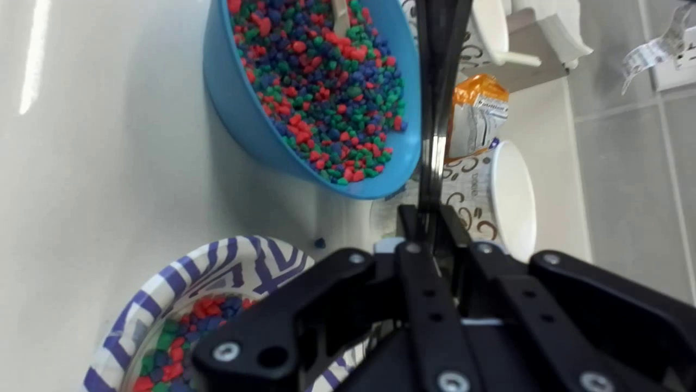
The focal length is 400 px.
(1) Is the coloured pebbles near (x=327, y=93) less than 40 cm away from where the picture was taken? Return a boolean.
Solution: True
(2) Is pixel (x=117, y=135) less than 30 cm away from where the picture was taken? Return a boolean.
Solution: True
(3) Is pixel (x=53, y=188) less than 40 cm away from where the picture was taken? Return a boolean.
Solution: True
